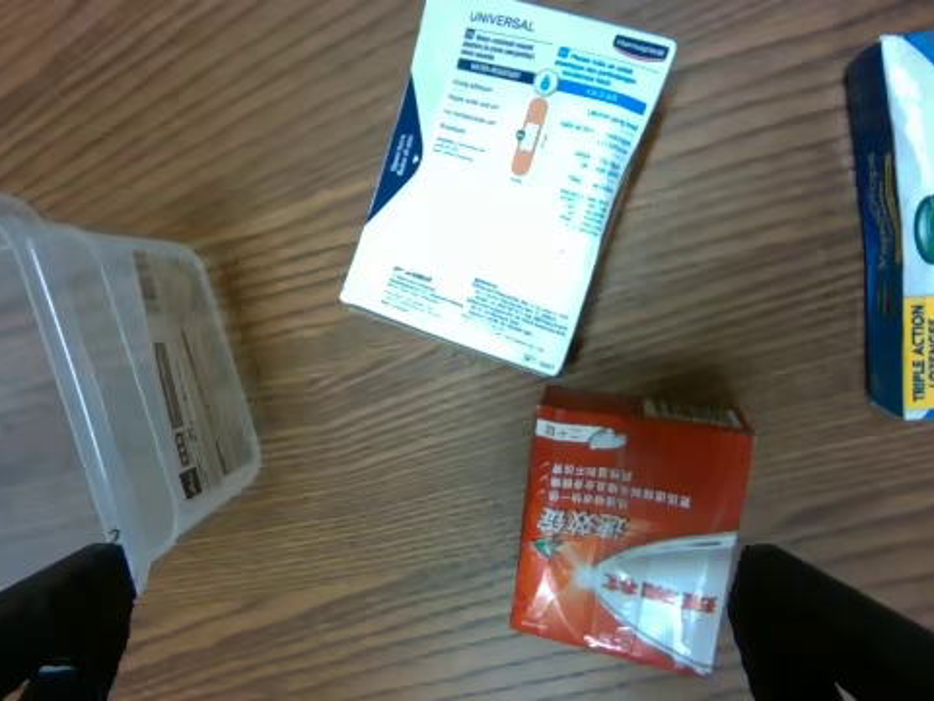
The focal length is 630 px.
sideways offset of the red box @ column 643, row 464 from fingertips - 73 millimetres to the right
the container @ column 32, row 431 from gripper fingertips - 301 millimetres
the red box range from camera - 211 millimetres
